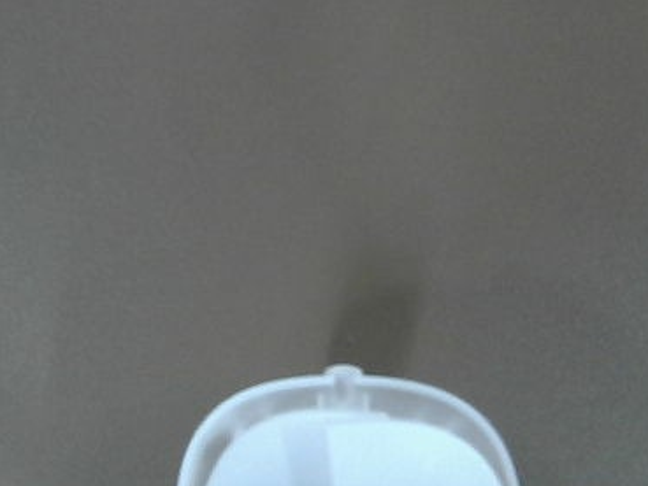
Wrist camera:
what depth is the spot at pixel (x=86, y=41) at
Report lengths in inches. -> 6
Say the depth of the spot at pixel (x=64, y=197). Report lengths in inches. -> 6
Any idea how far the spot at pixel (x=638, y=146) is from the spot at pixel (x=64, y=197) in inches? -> 4
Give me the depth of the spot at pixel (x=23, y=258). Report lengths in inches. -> 6
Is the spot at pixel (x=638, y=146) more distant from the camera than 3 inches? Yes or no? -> Yes.
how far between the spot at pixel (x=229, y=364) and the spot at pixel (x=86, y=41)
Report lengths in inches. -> 3
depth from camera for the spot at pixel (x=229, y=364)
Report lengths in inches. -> 7
